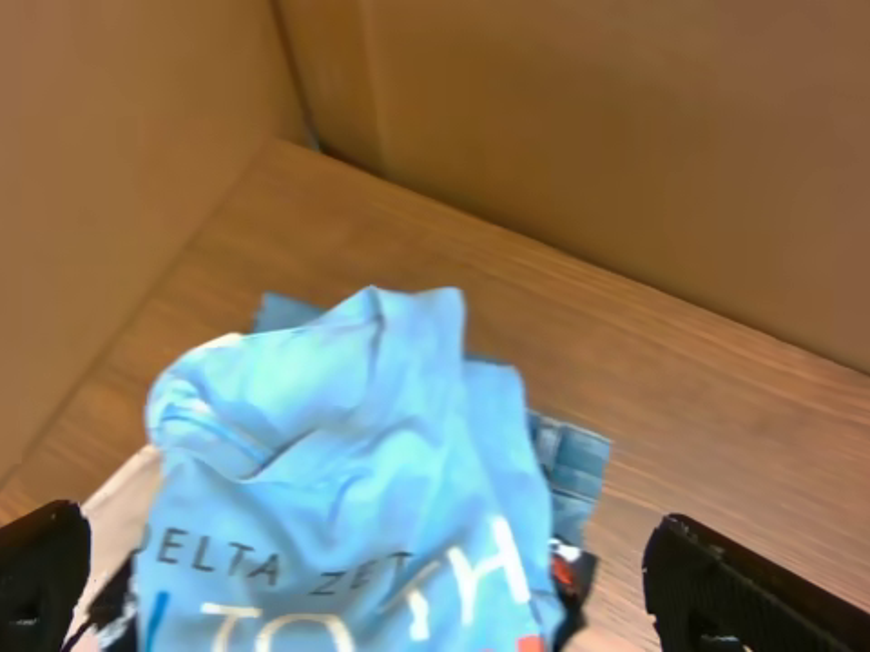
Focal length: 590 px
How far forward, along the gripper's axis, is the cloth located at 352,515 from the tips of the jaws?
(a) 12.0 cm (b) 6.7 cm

(a)

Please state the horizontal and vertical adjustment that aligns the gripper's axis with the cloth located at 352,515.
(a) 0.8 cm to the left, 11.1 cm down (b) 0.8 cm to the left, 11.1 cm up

(a)

